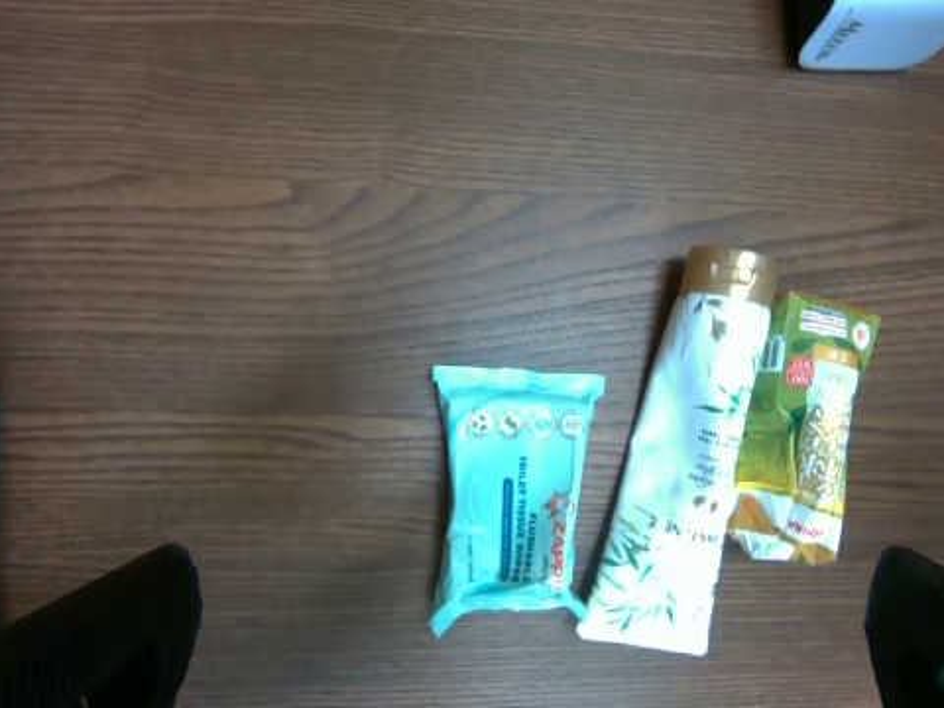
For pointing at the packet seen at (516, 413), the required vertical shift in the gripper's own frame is down.
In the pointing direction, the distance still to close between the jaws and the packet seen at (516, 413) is 202 mm.
